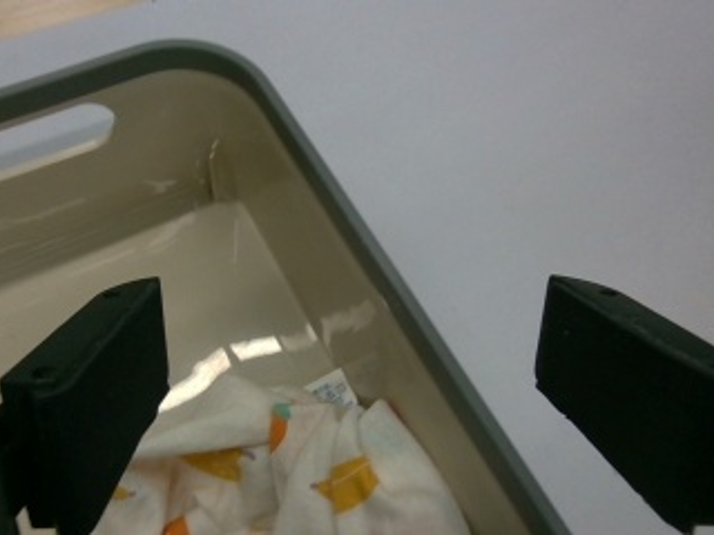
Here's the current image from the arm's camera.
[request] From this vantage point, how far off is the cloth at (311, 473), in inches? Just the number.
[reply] 6.4
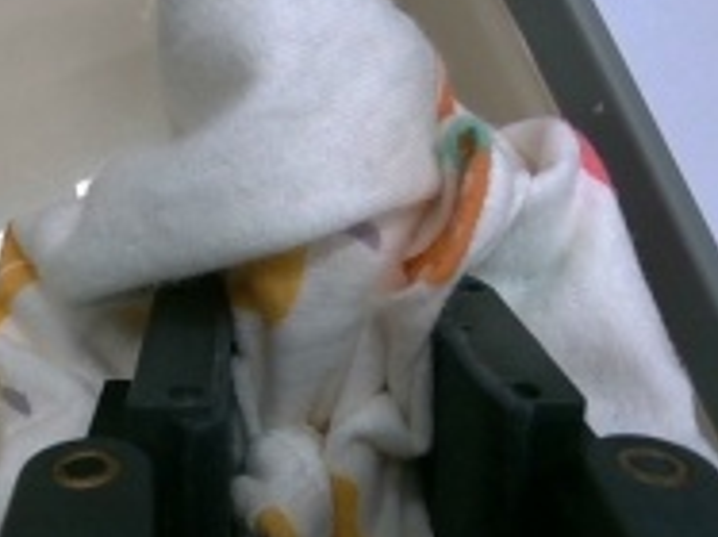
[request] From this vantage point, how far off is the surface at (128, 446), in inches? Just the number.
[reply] 2.7
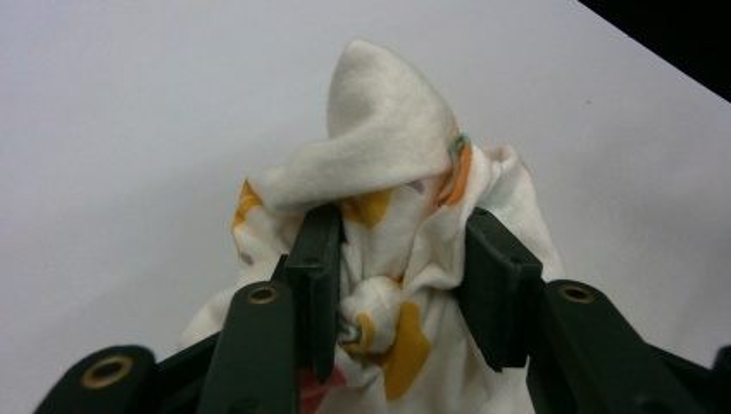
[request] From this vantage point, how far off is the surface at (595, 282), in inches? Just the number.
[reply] 8.4
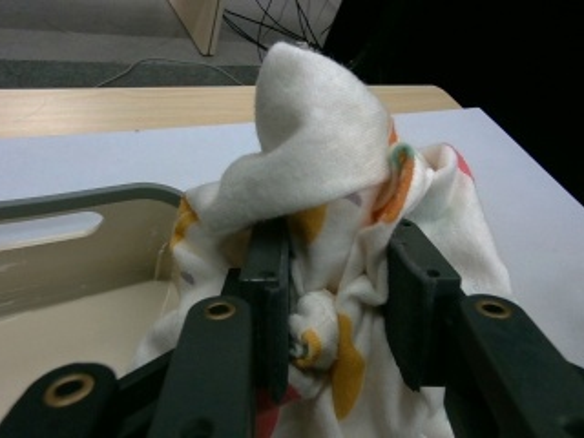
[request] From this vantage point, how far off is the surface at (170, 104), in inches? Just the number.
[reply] 19.2
